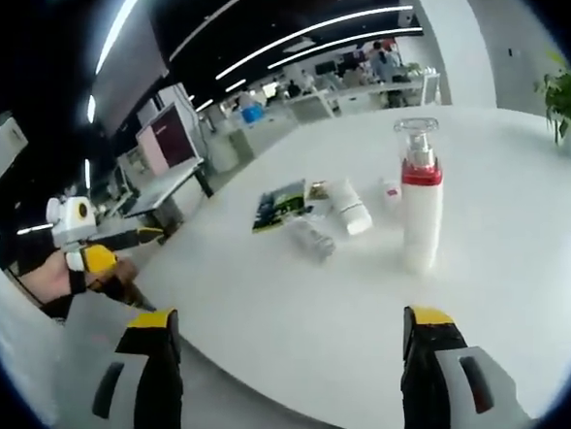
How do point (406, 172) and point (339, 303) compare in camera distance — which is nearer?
point (406, 172)

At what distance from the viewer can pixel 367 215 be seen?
278 millimetres

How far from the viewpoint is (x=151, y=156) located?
735mm

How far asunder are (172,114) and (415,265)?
778 mm

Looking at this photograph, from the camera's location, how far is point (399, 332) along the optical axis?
156 mm

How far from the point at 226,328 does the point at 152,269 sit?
36.1cm

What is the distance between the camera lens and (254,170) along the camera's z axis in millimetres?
759

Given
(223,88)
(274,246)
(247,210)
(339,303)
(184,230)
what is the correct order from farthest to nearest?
(223,88) > (184,230) > (247,210) > (274,246) > (339,303)

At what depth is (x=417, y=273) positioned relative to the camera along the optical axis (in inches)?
7.83

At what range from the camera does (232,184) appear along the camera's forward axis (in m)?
0.725

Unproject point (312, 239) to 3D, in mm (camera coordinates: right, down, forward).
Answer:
(38, 35, 285)

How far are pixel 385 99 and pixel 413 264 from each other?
371.6cm

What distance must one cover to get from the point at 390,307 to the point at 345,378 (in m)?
0.089

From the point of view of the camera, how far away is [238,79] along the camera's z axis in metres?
4.571

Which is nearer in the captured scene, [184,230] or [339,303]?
[339,303]

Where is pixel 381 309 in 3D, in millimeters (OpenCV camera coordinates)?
(103, 101, 186)

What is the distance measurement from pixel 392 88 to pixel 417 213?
253.0 cm

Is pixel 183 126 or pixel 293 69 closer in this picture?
pixel 183 126

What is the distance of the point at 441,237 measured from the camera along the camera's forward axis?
0.713 feet

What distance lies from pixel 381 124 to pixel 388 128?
0.078 m

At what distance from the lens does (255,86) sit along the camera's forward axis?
15.730 feet

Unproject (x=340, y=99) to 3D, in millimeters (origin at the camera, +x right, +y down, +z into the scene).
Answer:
(635, -1350, 2073)

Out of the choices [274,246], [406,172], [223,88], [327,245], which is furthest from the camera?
[223,88]
